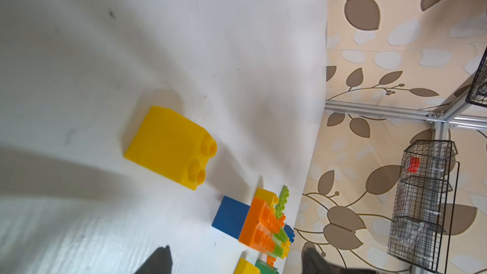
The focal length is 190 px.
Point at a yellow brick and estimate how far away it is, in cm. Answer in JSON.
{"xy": [172, 146], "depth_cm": 10.3}
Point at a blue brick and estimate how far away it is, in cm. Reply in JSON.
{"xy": [229, 221], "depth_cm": 19.3}
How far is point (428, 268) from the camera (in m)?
0.55
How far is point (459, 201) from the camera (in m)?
0.65
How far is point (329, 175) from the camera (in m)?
0.83
